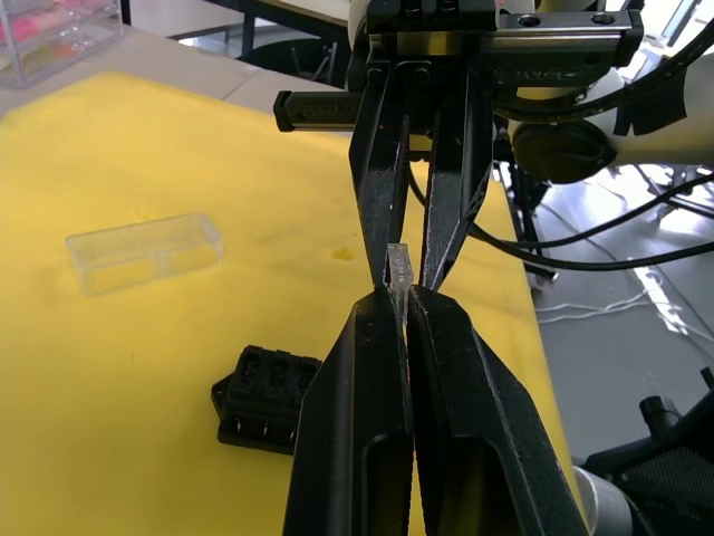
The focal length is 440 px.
### The point at (427, 70) is how far from the camera (inches)?
5.1 inches

### Determine whether the pale fuse at (399, 269) is positioned at a distance of less than 1.6 inches from the camera. Reply YES or NO.
NO

### Now determine: the point at (277, 457) or the point at (39, 67), which is farther from the camera?
the point at (39, 67)

### What distance separates the point at (485, 179) from the pale fuse at (399, 269) (inches)?
1.6 inches

### in the picture how much farther away the point at (190, 290) is than the point at (377, 93)
In inches, please.
6.3 inches

### Is the point at (485, 179) further away from the camera than the point at (49, 22)? Reply YES or NO.
NO

### How far is the point at (190, 290) from the point at (39, 67) (inches)?
16.1 inches

